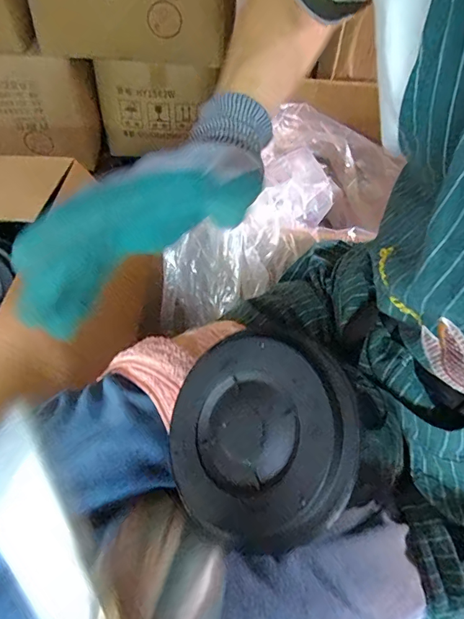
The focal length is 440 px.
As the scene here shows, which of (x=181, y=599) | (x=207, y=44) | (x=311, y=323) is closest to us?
(x=181, y=599)

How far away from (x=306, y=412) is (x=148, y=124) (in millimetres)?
1637

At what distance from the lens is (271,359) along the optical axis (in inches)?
10.15

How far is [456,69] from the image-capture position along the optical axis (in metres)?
0.196

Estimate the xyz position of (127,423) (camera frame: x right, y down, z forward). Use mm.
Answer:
(-76, 83, 317)

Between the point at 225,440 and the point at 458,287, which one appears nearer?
the point at 458,287

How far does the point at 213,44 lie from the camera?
1.397 metres

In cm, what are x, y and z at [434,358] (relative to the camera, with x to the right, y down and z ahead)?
(12.6, 3.1, 27.1)

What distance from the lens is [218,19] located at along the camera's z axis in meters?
1.343

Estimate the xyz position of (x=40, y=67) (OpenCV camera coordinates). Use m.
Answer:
(-0.633, -0.796, 1.441)

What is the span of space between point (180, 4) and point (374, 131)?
0.739 meters

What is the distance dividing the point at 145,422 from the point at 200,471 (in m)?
0.078

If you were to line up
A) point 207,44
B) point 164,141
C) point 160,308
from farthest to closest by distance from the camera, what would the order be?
1. point 164,141
2. point 207,44
3. point 160,308

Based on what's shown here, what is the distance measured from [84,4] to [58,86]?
0.327 meters

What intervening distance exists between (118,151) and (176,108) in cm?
30.8

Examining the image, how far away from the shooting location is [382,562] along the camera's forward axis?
0.296 meters

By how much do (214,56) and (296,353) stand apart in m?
1.453

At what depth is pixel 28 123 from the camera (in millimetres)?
1529

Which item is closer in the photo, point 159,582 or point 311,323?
point 159,582

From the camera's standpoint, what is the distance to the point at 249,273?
0.592 meters

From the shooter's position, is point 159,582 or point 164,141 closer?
point 159,582

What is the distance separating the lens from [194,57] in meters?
1.388

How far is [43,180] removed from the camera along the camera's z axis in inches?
31.66
